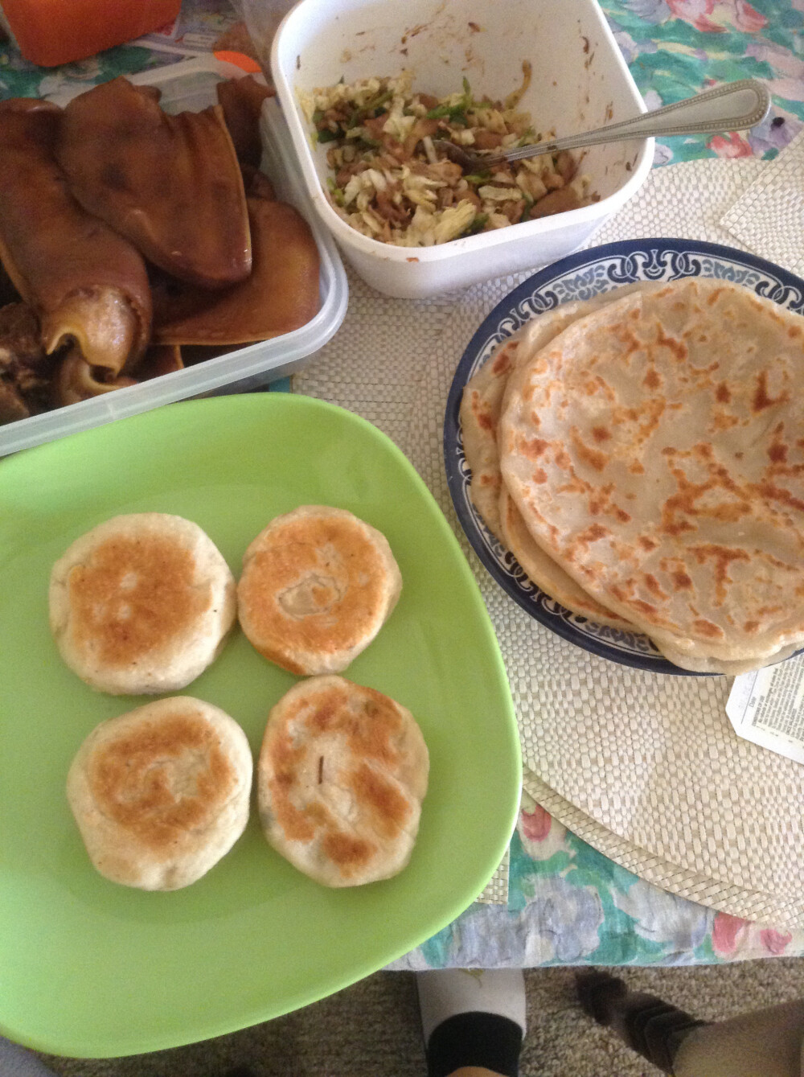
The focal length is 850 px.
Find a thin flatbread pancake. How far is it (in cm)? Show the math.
Position in the image: (550, 569)
Opposite edges: (499, 495), (631, 631)
Apparent size = sqrt((631 - 499)^2 + (631 - 495)^2) = 190 px
Real size: about 8.0 cm
Depth = focal length * real size / apparent size = 850 * 8.0 / 190 = 35.8 cm
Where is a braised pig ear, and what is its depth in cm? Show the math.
Position in the image: (158, 181)
Opposite edges: (76, 97), (248, 272)
Apparent size = sqrt((248 - 76)^2 + (272 - 97)^2) = 245 px
Real size: about 10.7 cm
Depth = focal length * real size / apparent size = 850 * 10.7 / 245 = 37.1 cm
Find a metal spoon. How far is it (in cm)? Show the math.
Position in the image: (649, 124)
Opposite edges: (452, 159), (769, 101)
Apparent size = sqrt((769 - 452)^2 + (159 - 101)^2) = 322 px
Real size: about 14.2 cm
Depth = focal length * real size / apparent size = 850 * 14.2 / 322 = 37.5 cm
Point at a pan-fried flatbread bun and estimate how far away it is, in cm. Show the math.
Position in the image: (342, 782)
Opposite edges: (328, 676), (354, 885)
Apparent size = sqrt((354 - 328)^2 + (885 - 676)^2) = 211 px
Real size: about 8.5 cm
Depth = focal length * real size / apparent size = 850 * 8.5 / 211 = 34.2 cm
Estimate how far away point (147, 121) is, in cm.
37.5
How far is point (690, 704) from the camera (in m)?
0.390
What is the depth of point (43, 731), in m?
0.357
